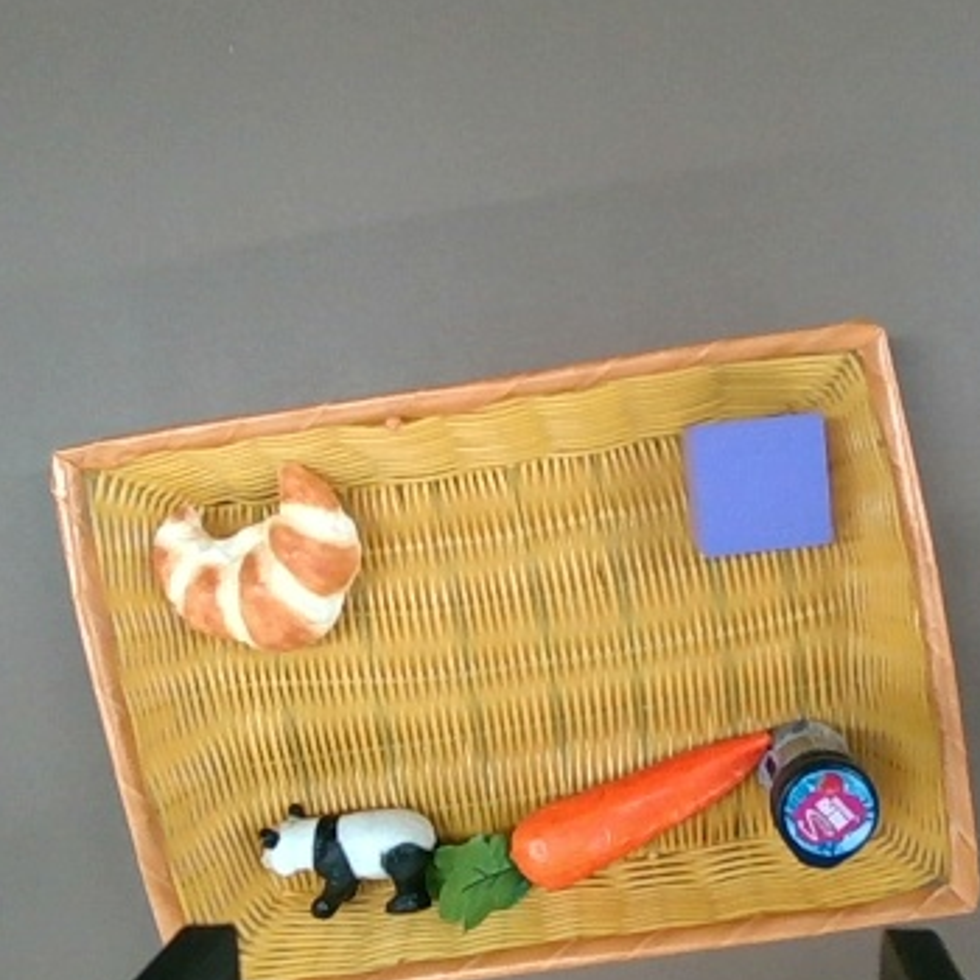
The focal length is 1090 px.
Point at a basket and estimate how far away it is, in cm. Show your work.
Location: (536, 642)
Opposite edges: (111, 743), (943, 610)
Size in pixels = √((943 − 111)² + (743 − 610)²) = 843 px
Physical size ≈ 39.6 cm
Depth = focal length × physical size ÷ size in pixels = 1090 × 39.6 ÷ 843 = 51.2 cm
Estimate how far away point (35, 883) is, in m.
0.58
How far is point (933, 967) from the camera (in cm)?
13.6
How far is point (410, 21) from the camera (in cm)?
54.1
